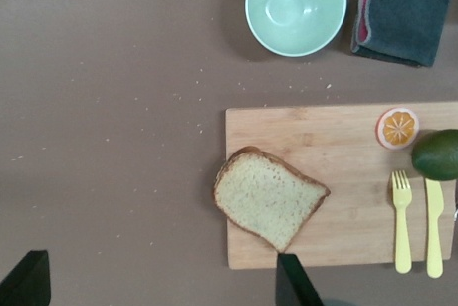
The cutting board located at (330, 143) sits 41.7 centimetres from the gripper's fingertips.
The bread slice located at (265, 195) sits 38.1 centimetres from the gripper's fingertips.
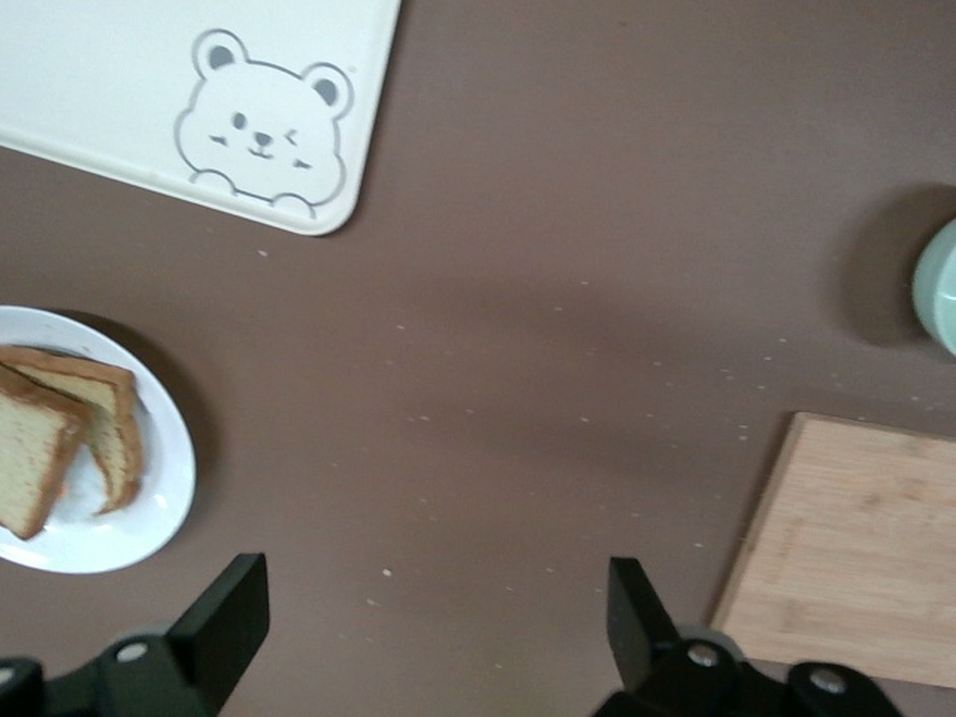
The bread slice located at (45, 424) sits 36.7 centimetres from the gripper's fingertips.
